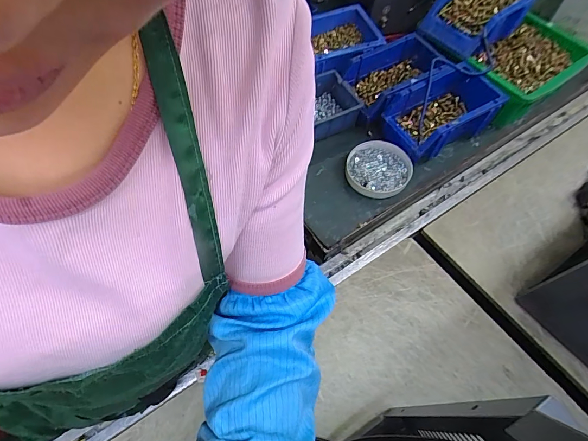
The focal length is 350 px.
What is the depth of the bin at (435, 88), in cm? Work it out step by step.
Edge pixels: (385, 140), (487, 78)
True size ≈ 19.4 cm
Size in the image = √((487 − 385)² + (140 − 78)²) = 119 px
Depth = focal length × true size ÷ size in the image = 350 × 19.4 ÷ 119 = 57.1 cm
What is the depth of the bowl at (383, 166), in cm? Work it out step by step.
Edge pixels: (344, 169), (413, 169)
True size ≈ 11.3 cm
Size in the image = 413 − 344 = 69 px
Depth = focal length × true size ÷ size in the image = 350 × 11.3 ÷ 69 = 57.3 cm
